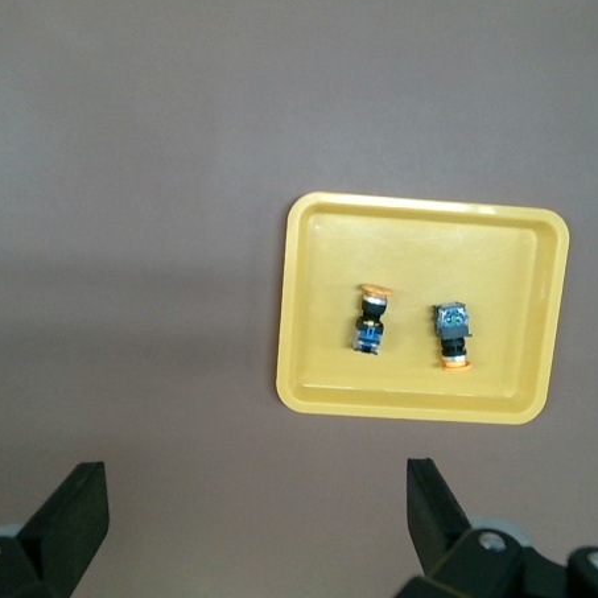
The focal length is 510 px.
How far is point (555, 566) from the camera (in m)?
0.104
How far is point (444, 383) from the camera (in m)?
0.645
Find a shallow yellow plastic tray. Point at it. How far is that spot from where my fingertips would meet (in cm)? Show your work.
Where the fingertips would meet: pixel (257, 469), depth ≈ 16.4 cm
Shallow yellow plastic tray: pixel (491, 258), depth ≈ 62.5 cm
Forward = object depth − fingertip depth = 62.5 − 16.4 = 46.1 cm
Right of the fingertips ≈ 25.7 cm
Down from the fingertips ≈ -9.1 cm
Straight-line distance = √(forward² + right² + down²) = √(46.1² + 25.7² + (-9.1)²) = 53.6 cm
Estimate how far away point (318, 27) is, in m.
0.582
